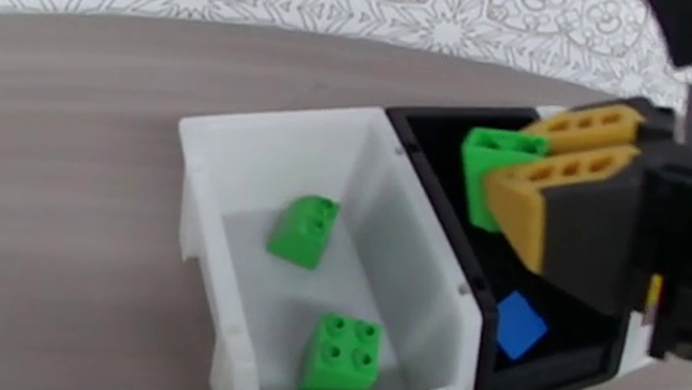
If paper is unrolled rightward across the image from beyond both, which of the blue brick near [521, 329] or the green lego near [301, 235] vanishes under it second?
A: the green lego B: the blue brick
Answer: B: the blue brick
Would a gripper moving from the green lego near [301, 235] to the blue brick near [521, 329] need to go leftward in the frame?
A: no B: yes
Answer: A: no
